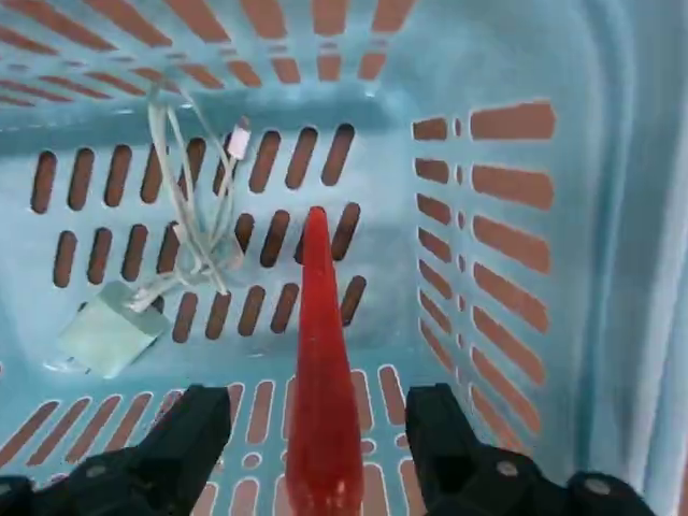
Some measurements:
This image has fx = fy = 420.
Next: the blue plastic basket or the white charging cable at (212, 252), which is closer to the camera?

blue plastic basket

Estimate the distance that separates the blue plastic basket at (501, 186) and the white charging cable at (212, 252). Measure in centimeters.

18.0

